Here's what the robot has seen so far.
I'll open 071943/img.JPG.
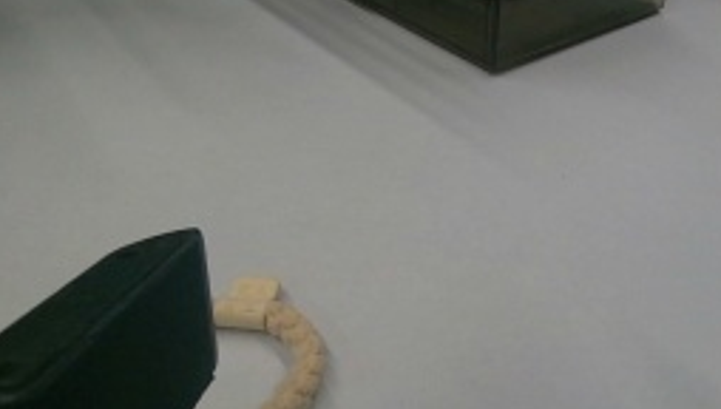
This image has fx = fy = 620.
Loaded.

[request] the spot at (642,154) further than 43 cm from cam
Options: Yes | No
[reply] No
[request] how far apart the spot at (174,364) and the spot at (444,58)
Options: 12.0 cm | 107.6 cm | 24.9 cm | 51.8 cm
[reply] 24.9 cm
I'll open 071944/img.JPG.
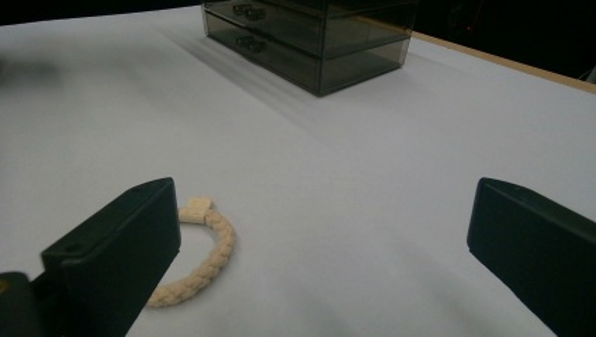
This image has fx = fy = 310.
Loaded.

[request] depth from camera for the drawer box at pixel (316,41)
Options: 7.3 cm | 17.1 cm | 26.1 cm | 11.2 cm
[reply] 26.1 cm
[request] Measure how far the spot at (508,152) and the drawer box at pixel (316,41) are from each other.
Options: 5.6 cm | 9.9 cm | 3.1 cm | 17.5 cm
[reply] 17.5 cm
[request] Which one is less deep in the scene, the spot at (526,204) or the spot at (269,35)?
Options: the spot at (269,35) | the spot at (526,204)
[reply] the spot at (526,204)
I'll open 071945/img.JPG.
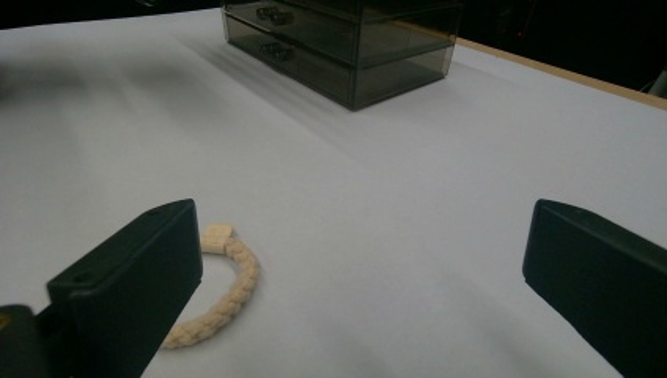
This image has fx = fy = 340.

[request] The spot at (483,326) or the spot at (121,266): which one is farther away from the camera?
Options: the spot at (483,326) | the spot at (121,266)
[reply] the spot at (483,326)
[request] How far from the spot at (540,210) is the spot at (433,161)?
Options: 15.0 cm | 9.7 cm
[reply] 15.0 cm
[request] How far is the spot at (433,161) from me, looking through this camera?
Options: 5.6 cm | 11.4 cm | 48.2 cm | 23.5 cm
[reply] 23.5 cm
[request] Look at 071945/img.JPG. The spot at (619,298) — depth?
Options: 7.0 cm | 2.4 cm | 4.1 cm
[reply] 7.0 cm
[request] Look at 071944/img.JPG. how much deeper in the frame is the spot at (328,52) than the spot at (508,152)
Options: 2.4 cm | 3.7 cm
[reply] 3.7 cm
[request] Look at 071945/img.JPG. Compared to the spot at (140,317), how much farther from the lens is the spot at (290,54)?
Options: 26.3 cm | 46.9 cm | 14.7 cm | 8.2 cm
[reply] 26.3 cm
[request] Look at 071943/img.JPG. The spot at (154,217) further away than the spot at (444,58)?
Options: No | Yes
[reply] No
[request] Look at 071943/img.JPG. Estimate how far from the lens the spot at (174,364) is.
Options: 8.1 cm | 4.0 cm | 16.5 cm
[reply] 8.1 cm
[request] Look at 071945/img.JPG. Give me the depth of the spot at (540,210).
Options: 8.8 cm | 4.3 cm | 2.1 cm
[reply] 8.8 cm
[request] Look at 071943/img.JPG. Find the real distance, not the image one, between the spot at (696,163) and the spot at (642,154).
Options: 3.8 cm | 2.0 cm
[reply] 2.0 cm
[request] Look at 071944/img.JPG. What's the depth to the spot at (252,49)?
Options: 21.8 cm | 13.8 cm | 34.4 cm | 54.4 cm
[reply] 34.4 cm
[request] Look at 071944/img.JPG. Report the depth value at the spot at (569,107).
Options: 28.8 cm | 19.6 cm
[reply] 28.8 cm
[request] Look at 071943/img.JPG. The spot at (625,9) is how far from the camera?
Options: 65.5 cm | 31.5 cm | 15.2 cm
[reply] 31.5 cm
